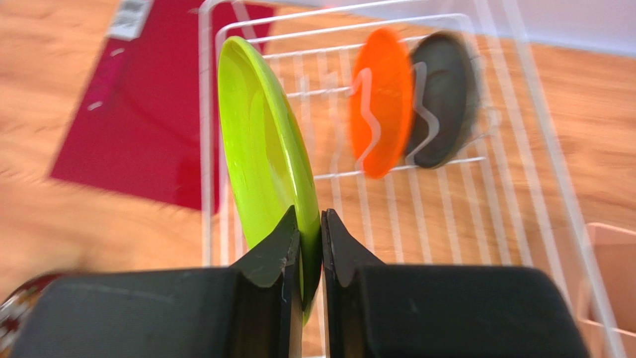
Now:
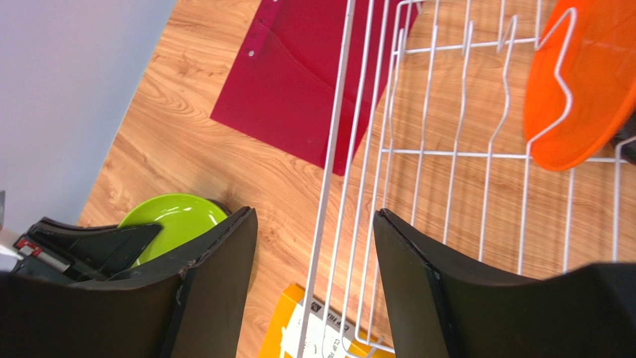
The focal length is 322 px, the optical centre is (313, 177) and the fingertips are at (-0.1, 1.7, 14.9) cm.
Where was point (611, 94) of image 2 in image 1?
[396, 123]
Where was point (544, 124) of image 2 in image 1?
[366, 146]
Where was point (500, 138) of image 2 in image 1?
[340, 161]
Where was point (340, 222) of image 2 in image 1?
[225, 257]
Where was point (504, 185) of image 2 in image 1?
[350, 196]
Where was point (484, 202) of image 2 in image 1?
[340, 212]
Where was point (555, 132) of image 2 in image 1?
[374, 151]
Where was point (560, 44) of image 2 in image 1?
[365, 91]
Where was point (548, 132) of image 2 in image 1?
[370, 151]
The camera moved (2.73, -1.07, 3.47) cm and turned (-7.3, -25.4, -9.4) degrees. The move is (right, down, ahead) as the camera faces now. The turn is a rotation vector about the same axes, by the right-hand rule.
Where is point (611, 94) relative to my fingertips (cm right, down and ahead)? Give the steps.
Same point in image 1: (396, 123)
Lens distortion: small
Without the rotation = (396, 123) rotated by (7.3, 25.4, 9.4) degrees = (603, 91)
Parallax in x = 603 - 611 = -8 px, too small to triangulate
Depth by eye ~ 20.0 cm
Right of the camera ~ 18.7 cm
Down from the camera ~ -5.3 cm
From the fingertips = (right, down, depth) - fingertips = (18.7, -5.3, 20.0) - (-0.1, 1.7, 14.9) = (18.8, -7.0, 5.1) cm
Between the fingers? no
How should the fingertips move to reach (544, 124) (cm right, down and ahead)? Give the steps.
Same point in image 1: (366, 146)
Lens distortion: small
Without the rotation = (366, 146) rotated by (7.3, 25.4, 9.4) degrees = (549, 117)
Parallax in y = 117 - 124 = -7 px, too small to triangulate
Depth by eye ~ 26.2 cm
Right of the camera ~ 19.0 cm
Down from the camera ~ -4.4 cm
From the fingertips = (right, down, depth) - fingertips = (19.0, -4.4, 26.2) - (-0.1, 1.7, 14.9) = (19.1, -6.1, 11.3) cm
Between the fingers? no
